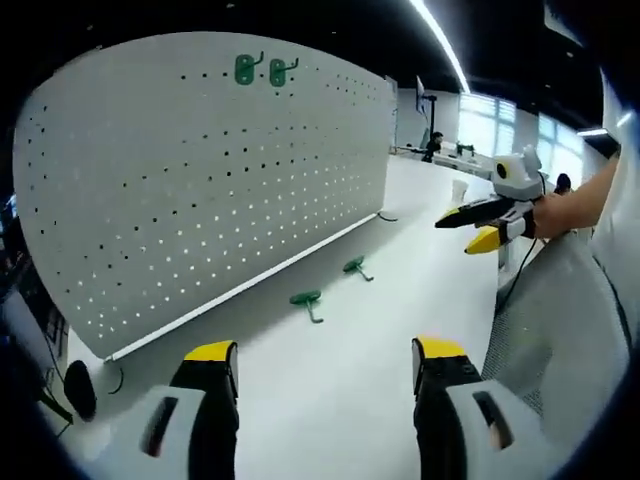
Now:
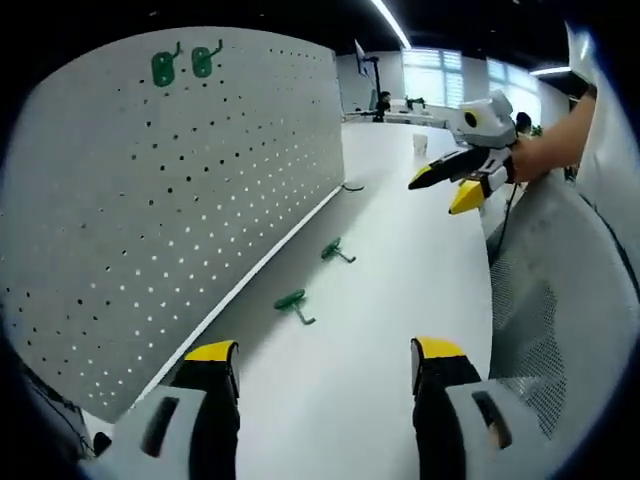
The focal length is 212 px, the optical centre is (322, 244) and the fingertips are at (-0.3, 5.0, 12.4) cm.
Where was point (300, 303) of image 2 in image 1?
[313, 304]
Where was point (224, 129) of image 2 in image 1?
[285, 136]
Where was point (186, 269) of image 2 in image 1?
[206, 252]
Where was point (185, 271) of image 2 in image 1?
[205, 254]
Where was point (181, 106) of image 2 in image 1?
[253, 106]
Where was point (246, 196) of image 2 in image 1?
[291, 199]
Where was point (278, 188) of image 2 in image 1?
[320, 200]
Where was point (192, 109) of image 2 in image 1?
[262, 111]
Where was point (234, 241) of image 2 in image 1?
[269, 236]
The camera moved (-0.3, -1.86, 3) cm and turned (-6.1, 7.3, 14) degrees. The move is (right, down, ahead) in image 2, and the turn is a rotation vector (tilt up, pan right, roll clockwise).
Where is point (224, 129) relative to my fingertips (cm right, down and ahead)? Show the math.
Match in image 1: (285, 136)
Lens distortion: too large to triangulate
Depth ≈ 21.2 cm
Right of the camera ≈ -12.0 cm
Down from the camera ≈ -14.1 cm
Offset = (right, down, depth) - fingertips = (-12.0, -14.1, 21.2) - (-0.3, 5.0, 12.4) = (-11.7, -19.1, 8.8) cm
If I closed now, would that point be between the fingertips? no
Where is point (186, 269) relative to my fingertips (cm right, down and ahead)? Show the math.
Match in image 1: (206, 252)
Lens distortion: too large to triangulate
Depth ≈ 21.4 cm
Right of the camera ≈ -16.2 cm
Down from the camera ≈ 3.0 cm
Offset = (right, down, depth) - fingertips = (-16.2, 3.0, 21.4) - (-0.3, 5.0, 12.4) = (-15.9, -2.0, 9.0) cm
If I closed now, would that point be between the fingertips? no
